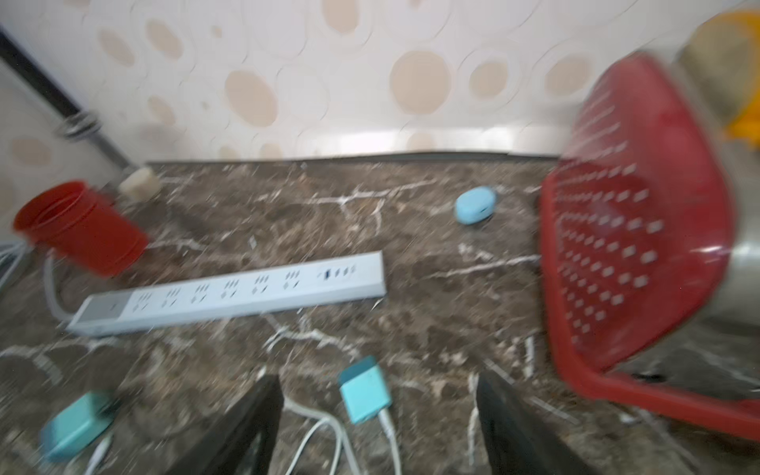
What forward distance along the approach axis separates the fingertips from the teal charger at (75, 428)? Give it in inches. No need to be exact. 4 inches.
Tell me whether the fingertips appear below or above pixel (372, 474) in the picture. Above.
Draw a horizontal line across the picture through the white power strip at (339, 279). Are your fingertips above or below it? Below.
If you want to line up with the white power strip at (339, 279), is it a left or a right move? Left.
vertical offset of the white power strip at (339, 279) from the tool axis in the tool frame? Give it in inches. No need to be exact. Down: 4 inches.
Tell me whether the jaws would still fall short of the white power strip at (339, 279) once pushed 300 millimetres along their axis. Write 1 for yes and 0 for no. 0
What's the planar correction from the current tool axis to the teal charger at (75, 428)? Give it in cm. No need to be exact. Left: 32 centimetres / down: 21 centimetres.
